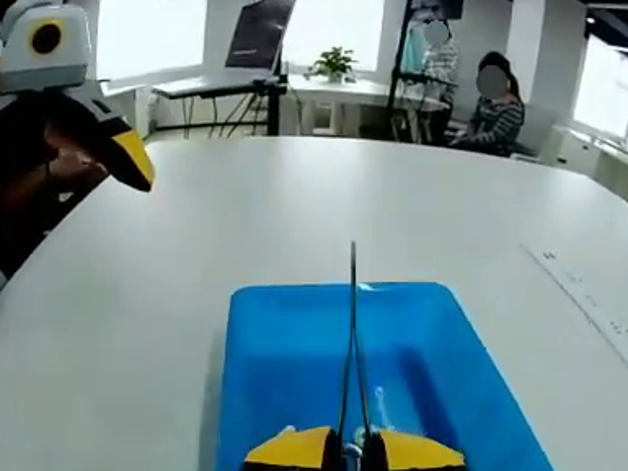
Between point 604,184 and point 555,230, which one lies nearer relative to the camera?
point 555,230

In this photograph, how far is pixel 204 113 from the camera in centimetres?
419.8

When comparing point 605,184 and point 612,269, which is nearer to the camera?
point 612,269

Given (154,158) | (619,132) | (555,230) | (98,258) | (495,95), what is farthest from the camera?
(619,132)

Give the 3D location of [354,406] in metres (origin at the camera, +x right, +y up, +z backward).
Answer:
(0.021, -0.093, -0.170)

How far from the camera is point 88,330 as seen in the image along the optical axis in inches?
8.27

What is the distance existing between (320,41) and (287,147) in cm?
388.3

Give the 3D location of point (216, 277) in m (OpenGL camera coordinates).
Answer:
(-0.081, -0.033, -0.274)

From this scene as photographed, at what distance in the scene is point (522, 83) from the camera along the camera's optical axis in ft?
10.74

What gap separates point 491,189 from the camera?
1.716 feet

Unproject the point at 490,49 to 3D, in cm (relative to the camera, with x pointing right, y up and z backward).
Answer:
(223.3, 259.3, -370.8)

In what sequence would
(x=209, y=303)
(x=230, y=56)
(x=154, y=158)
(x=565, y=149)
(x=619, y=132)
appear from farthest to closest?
(x=619, y=132) → (x=565, y=149) → (x=230, y=56) → (x=154, y=158) → (x=209, y=303)

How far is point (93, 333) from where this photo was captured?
0.683 ft

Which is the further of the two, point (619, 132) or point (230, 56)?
point (619, 132)

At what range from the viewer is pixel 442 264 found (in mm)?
305

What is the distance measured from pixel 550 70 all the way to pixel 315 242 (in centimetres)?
431.2

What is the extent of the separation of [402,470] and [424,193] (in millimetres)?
441

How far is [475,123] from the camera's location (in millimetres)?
1925

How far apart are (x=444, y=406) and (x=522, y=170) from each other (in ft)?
2.36

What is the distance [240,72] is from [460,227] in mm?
775

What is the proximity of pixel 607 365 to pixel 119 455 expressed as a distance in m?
0.34

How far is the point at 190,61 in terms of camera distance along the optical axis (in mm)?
3910

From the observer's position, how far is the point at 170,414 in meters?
0.16
